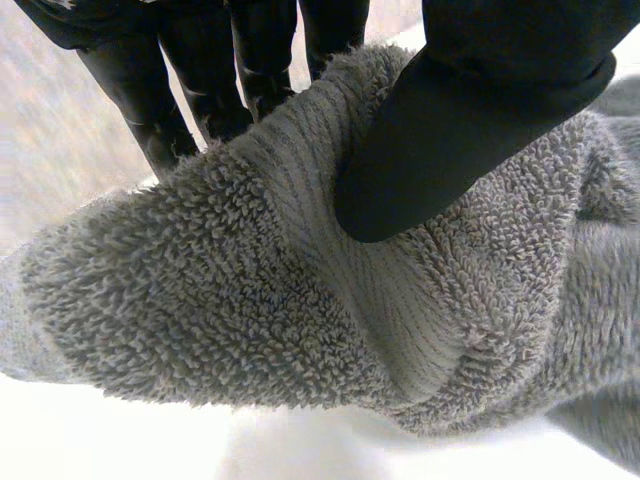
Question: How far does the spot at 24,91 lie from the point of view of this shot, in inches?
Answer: Around 21.7 in

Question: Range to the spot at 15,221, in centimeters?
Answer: Around 60.7 cm

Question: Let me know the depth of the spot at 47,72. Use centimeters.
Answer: Around 55.5 cm

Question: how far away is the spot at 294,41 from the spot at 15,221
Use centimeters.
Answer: Around 55.5 cm

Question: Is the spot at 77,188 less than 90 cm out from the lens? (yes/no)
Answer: Yes

